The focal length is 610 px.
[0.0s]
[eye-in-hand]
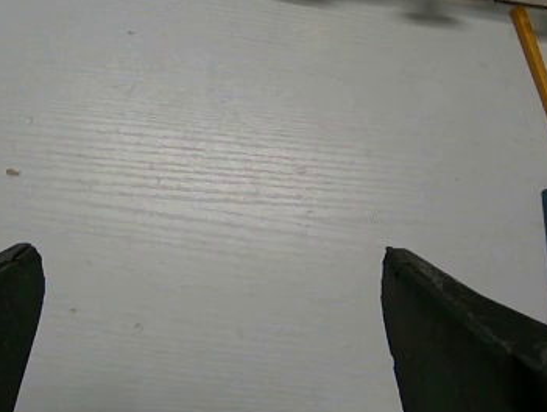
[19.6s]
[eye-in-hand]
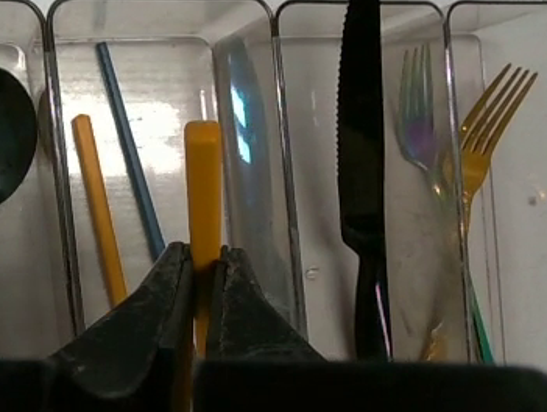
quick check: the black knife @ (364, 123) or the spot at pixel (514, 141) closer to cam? The black knife @ (364, 123)
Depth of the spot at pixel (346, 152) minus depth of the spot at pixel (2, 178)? Roughly 42 mm
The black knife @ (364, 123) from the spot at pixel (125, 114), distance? Roughly 98 mm
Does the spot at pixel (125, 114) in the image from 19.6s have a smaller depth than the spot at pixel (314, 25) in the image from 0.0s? Yes
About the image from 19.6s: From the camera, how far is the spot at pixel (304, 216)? Roughly 292 mm
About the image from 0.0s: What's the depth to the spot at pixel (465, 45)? Roughly 381 mm
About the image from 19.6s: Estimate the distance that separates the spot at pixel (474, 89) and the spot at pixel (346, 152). Roughly 119 mm
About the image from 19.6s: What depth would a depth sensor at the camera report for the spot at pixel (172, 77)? Roughly 261 mm
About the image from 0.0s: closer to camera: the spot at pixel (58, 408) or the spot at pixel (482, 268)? The spot at pixel (58, 408)
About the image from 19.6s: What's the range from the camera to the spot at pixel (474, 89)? Roughly 335 mm
